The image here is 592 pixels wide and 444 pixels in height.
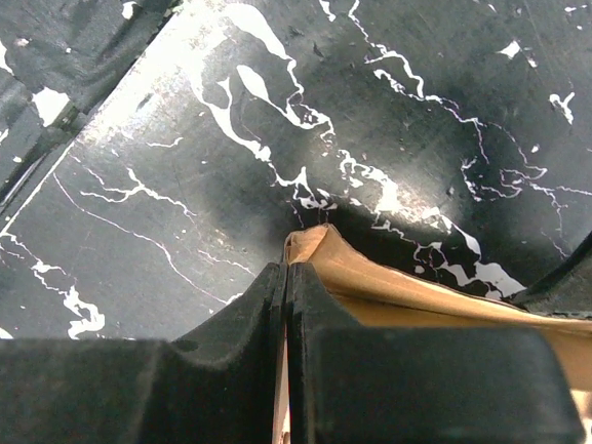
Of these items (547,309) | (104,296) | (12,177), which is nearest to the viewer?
(547,309)

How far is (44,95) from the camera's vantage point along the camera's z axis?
151 millimetres

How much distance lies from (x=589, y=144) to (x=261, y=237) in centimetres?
14.8

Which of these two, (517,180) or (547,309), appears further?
(517,180)

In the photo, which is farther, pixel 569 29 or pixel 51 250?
pixel 51 250

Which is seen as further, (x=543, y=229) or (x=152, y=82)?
(x=543, y=229)

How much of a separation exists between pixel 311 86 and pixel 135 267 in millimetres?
107

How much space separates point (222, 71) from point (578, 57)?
0.14 meters

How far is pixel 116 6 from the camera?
14.1 centimetres

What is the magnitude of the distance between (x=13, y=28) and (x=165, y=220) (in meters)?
0.08

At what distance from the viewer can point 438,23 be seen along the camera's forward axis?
147 millimetres

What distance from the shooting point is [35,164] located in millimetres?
160

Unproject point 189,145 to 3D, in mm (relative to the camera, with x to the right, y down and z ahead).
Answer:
(-42, -30, 159)

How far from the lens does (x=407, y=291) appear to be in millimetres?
185

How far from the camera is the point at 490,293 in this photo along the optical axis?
0.20m

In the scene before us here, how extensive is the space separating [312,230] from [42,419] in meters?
0.14

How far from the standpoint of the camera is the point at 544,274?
0.19m

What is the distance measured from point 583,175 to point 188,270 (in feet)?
0.59

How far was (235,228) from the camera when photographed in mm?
174

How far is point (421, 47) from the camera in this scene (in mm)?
150

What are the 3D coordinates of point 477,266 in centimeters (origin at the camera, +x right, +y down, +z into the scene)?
(8.6, 2.1, 18.8)

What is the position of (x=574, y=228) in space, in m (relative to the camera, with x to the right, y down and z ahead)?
(0.131, 0.003, 0.184)

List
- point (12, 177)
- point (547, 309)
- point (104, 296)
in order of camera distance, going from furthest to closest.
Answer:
1. point (104, 296)
2. point (12, 177)
3. point (547, 309)
